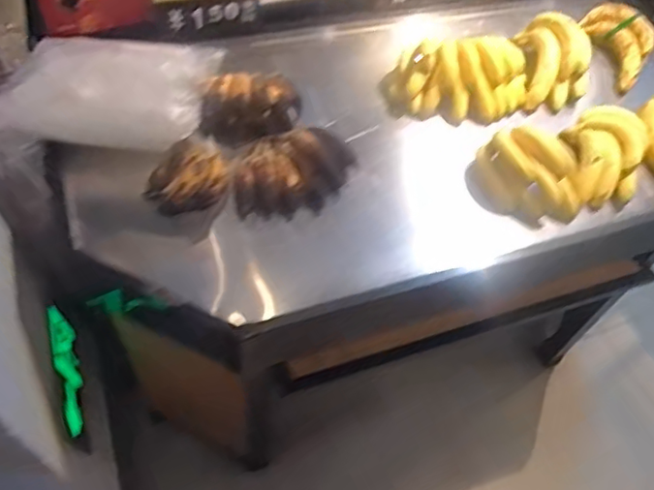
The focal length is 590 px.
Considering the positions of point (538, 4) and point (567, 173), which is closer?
point (567, 173)

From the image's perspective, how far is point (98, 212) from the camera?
3.325 ft

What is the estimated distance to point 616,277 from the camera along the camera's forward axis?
116.7 cm

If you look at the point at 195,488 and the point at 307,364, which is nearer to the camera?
the point at 307,364

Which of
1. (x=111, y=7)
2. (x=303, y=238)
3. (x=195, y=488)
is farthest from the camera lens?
(x=195, y=488)

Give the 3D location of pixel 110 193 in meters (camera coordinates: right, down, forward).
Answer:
(-0.375, -0.090, 1.033)

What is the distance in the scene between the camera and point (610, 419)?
1.631 meters

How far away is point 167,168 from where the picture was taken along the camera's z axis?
3.211 feet

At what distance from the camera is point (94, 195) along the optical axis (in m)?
1.030

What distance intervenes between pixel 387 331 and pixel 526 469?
0.773 metres

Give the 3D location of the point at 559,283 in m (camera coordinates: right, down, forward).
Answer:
(0.446, 0.073, 1.114)

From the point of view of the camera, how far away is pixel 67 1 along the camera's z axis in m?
1.060

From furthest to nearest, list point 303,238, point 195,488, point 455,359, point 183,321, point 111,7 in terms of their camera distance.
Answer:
point 455,359 → point 195,488 → point 111,7 → point 303,238 → point 183,321

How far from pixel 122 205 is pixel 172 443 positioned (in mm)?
604

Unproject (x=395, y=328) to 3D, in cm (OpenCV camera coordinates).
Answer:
(12.0, 14.6, 101.8)

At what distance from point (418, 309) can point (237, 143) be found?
44.6 centimetres

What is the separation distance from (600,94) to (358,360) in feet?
2.570

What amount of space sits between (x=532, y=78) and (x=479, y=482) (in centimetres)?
98.3

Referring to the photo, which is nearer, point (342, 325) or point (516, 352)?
point (342, 325)

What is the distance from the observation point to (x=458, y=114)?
3.743ft

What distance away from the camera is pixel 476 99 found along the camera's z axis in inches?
44.59

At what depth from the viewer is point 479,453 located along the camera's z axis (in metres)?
1.518

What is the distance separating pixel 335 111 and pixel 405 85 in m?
0.147
